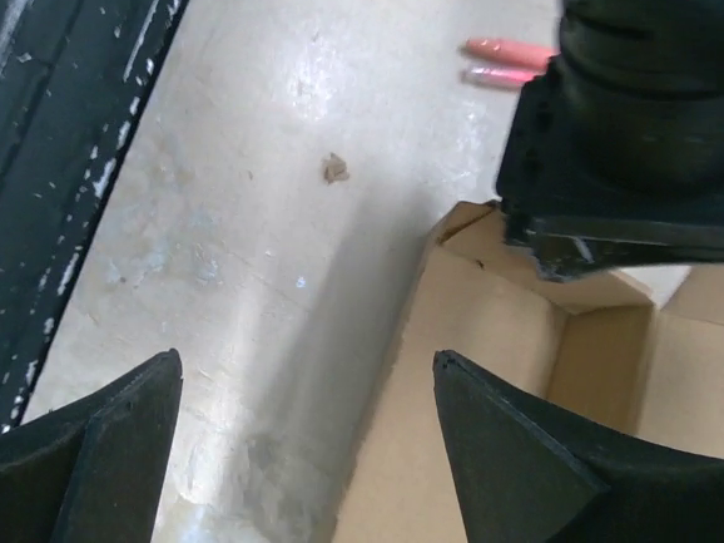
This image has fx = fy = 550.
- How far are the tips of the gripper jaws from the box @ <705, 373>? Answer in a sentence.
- The Euclidean distance from the gripper fingertips to the box @ <705, 373> is 196 mm.
